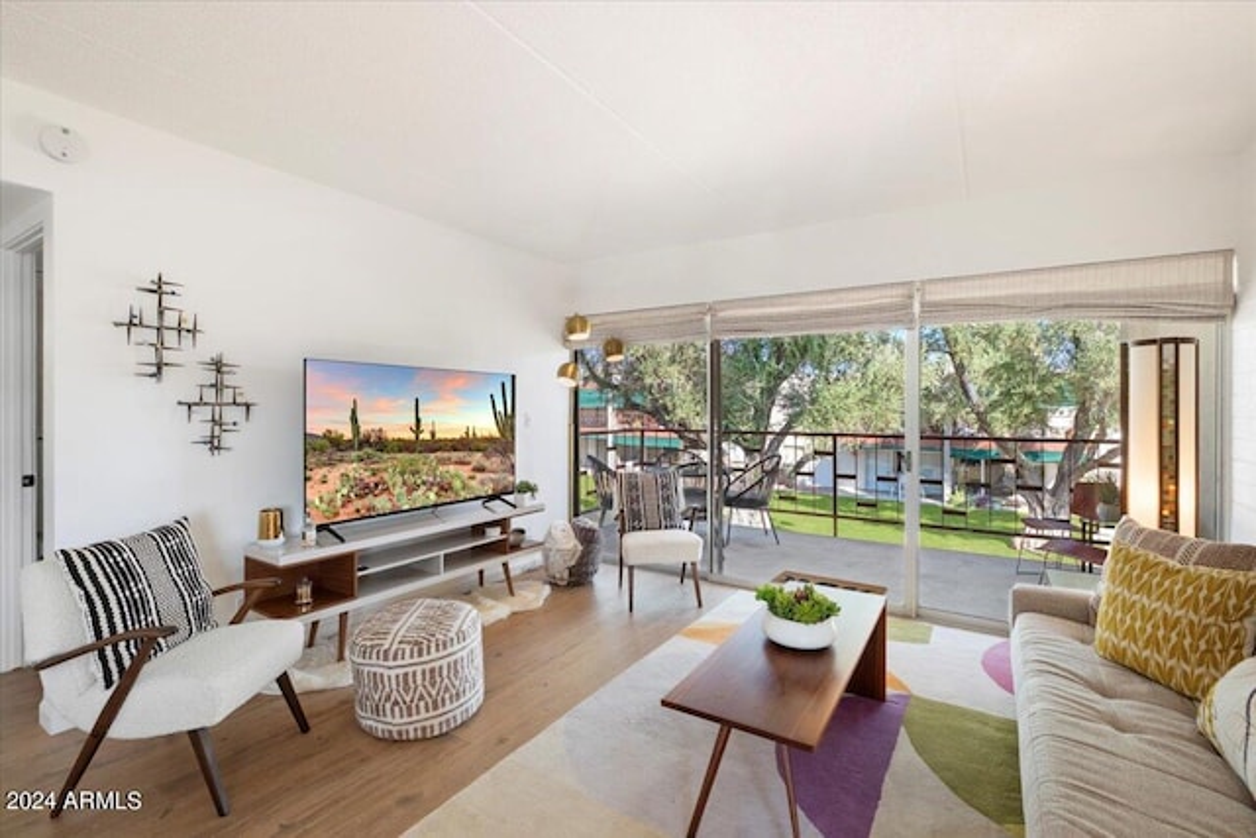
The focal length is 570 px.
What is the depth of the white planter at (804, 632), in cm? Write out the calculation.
Edge pixels: (762, 628), (836, 635)
Actual size: about 26.7 cm
Size in the image = sqrt((836 - 762)^2 + (635 - 628)^2) = 74 px
Distance from the camera = focal length * actual size / size in the image = 570 * 26.7 / 74 = 205.7 cm
